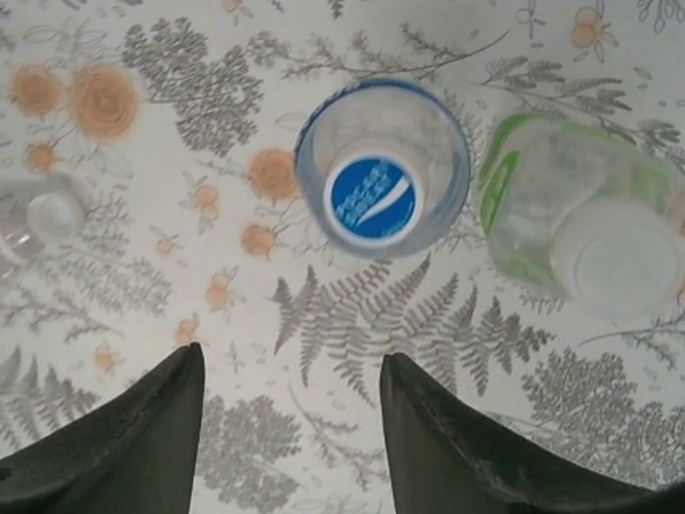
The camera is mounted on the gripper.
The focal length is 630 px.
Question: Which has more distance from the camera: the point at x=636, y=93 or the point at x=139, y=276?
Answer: point at x=139, y=276

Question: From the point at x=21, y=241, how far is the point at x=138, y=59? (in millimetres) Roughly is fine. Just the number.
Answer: 133

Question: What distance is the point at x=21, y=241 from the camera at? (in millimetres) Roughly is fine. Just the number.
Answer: 370

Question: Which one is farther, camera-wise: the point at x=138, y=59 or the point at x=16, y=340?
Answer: point at x=16, y=340

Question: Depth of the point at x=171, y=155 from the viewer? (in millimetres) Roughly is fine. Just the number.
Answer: 351

